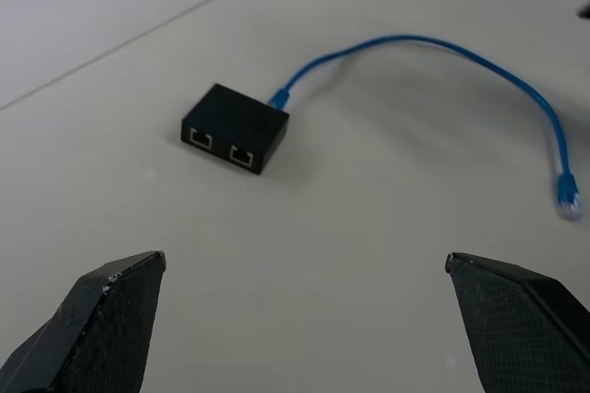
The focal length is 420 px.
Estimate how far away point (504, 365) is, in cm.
7.5
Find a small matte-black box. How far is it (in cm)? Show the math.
Pixel: (233, 126)
Endpoints: (193, 109), (277, 146)
Span in the image = sqrt((277 - 193)^2 + (146 - 109)^2) = 92 px
Physical span ≈ 5.2 cm
Distance from the camera = focal length * physical span / span in the image = 420 * 5.2 / 92 = 23.7 cm
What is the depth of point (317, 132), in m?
0.247
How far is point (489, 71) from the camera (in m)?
0.318
